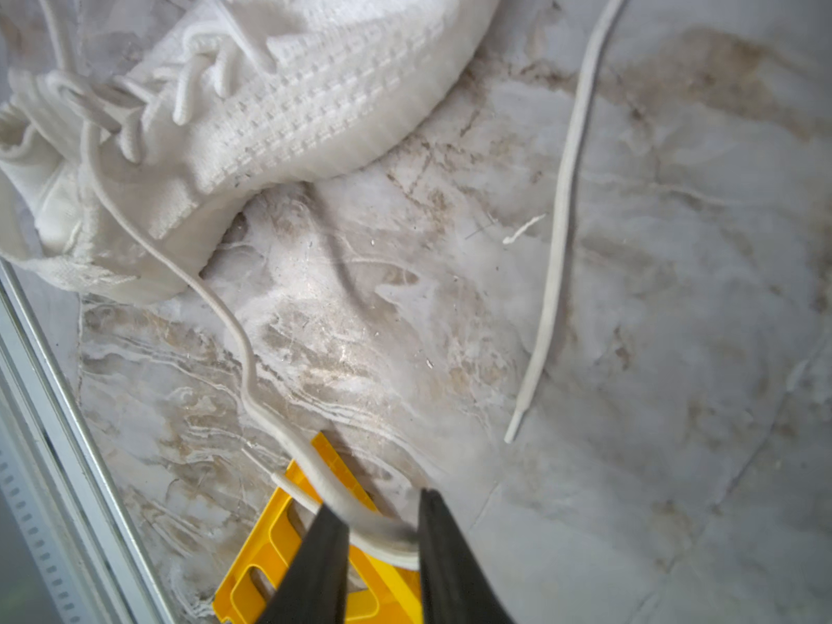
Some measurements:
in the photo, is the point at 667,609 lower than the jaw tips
Yes
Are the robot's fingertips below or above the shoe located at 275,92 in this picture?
Below
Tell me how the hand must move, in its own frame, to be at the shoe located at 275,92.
Left: 4.0 cm, up: 9.7 cm, forward: 8.0 cm
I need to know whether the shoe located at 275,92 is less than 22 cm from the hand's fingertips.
Yes
